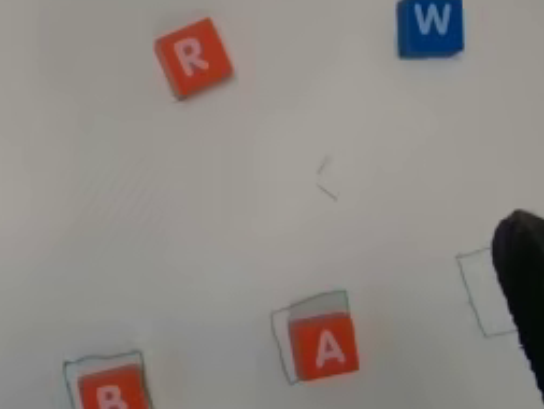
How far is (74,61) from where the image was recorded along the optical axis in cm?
34.6

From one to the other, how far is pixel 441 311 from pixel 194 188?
14.9cm

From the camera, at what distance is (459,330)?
0.389 metres

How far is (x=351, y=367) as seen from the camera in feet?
1.168

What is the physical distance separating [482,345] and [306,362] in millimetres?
105

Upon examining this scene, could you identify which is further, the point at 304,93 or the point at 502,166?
the point at 502,166

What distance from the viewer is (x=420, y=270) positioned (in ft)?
1.263

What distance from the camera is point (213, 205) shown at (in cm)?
35.9

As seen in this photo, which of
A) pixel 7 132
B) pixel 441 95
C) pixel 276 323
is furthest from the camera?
pixel 441 95

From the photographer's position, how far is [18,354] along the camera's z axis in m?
0.328

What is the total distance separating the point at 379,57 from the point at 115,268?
17.9cm

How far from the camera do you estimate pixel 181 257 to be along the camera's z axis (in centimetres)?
35.3

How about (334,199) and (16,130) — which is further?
(334,199)

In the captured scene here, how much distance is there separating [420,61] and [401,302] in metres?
0.130

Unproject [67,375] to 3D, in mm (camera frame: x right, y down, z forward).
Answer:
(-103, 86, 334)

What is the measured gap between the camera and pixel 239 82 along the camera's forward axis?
0.367 metres

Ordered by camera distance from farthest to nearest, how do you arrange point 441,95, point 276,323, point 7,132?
1. point 441,95
2. point 276,323
3. point 7,132

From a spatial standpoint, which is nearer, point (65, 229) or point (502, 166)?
point (65, 229)

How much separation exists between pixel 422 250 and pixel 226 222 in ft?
0.353

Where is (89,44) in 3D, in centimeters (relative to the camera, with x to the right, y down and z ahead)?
(-9.3, -8.1, 34.8)

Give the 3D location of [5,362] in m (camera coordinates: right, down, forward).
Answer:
(-0.132, 0.078, 0.326)

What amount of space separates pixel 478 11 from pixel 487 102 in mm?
49

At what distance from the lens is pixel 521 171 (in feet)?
1.326
